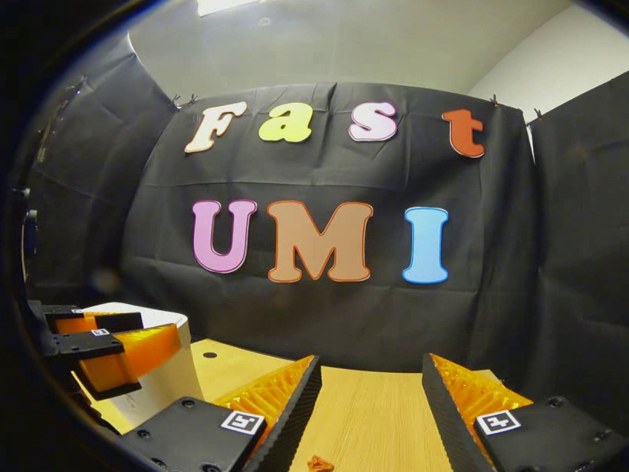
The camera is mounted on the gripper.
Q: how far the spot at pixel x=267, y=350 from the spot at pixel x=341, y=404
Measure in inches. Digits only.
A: 16.5
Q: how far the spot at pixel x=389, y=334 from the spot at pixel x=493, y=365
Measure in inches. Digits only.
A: 18.5
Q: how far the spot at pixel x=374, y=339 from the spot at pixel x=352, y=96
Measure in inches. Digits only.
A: 49.9
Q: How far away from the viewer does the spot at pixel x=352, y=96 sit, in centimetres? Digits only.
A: 110.7
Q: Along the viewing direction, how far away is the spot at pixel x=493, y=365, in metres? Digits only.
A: 0.666
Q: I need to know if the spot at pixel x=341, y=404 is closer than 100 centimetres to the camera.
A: Yes
